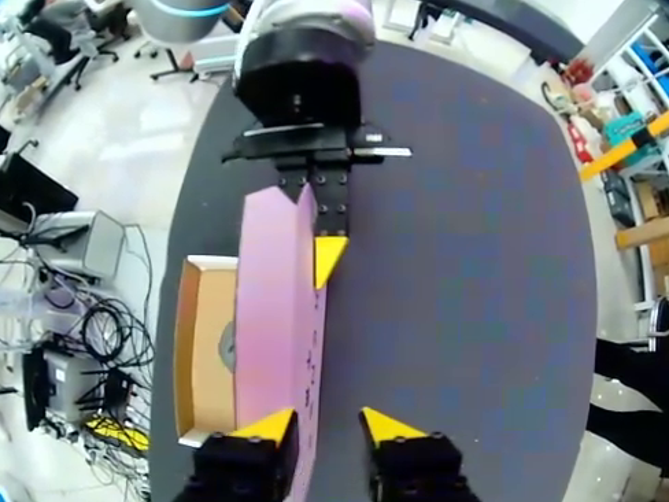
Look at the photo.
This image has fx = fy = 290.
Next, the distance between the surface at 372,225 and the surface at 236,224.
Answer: The distance is about 16 centimetres.
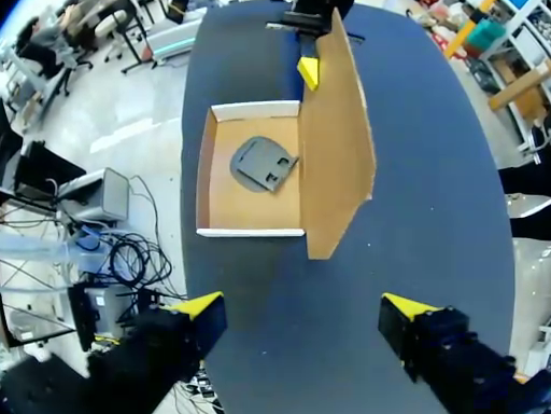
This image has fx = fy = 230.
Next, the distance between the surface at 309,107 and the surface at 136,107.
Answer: The distance is about 155 centimetres.
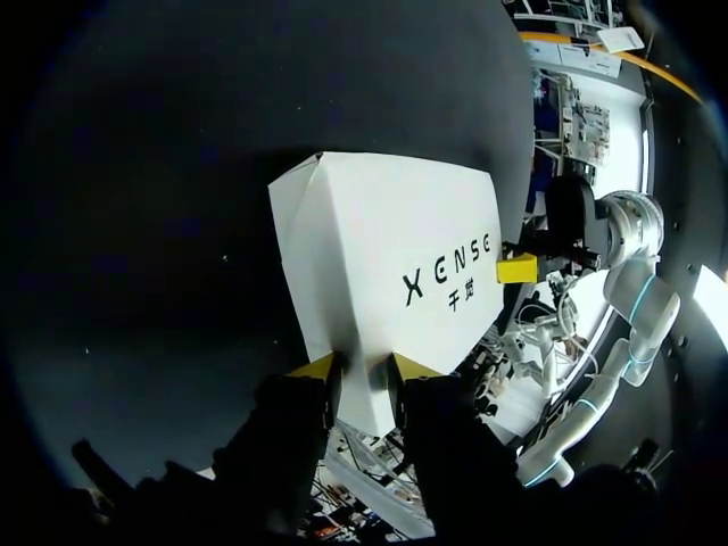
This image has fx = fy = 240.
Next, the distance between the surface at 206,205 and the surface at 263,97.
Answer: The distance is about 6 centimetres.
